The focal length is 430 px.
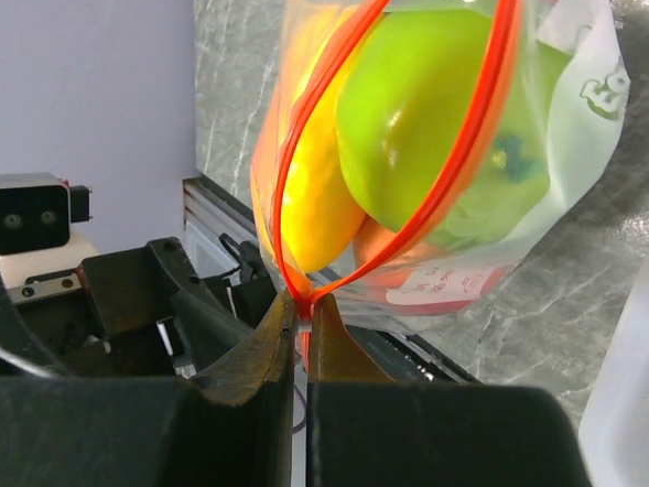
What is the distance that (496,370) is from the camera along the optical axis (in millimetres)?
328

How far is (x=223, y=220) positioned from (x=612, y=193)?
0.499 metres

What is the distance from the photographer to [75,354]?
22.7 centimetres

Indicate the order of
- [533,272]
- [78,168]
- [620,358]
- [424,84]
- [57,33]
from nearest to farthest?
[424,84], [620,358], [533,272], [57,33], [78,168]

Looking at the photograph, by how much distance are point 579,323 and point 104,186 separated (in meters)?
0.615

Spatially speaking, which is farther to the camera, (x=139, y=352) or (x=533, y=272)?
(x=533, y=272)

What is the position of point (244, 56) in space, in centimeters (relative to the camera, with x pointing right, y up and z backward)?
(-9.3, 21.7, -50.2)

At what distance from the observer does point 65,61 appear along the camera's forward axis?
21.00 inches

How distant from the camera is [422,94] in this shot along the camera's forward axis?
14.5 cm

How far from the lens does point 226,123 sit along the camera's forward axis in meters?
0.568

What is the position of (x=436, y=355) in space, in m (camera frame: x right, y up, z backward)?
(0.097, -0.097, -0.374)

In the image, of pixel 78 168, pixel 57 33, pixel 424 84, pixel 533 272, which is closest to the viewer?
pixel 424 84

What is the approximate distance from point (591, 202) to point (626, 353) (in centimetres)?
11.5

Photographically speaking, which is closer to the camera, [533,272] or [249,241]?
[533,272]

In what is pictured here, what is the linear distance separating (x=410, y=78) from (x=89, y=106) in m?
0.561

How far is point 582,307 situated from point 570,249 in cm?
3.8

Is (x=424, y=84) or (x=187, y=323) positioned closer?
(x=424, y=84)

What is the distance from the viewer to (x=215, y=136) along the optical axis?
602 mm

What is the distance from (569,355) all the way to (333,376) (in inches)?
10.37

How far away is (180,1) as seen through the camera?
0.584 m

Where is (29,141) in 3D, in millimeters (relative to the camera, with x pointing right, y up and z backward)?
(-377, 130, -546)

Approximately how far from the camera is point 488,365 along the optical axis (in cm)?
33.3

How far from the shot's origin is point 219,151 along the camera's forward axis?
60.0 centimetres
